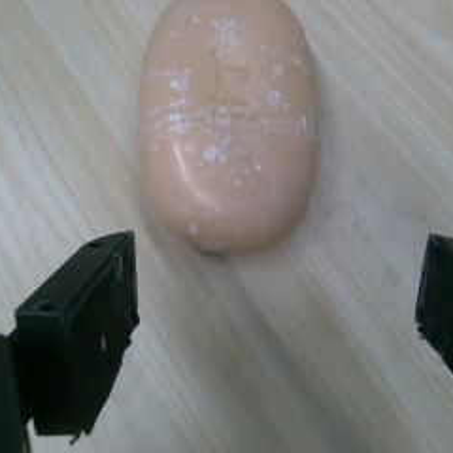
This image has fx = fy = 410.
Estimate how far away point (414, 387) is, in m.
0.134
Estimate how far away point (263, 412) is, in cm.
13.3
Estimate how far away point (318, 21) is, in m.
0.158
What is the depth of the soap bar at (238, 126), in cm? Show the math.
Real size ≈ 5.4 cm
Opposite edges: (140, 126), (316, 126)
Size in pixels = 316 - 140 = 176 px
Depth = focal length * real size / size in pixels = 410 * 5.4 / 176 = 12.6 cm
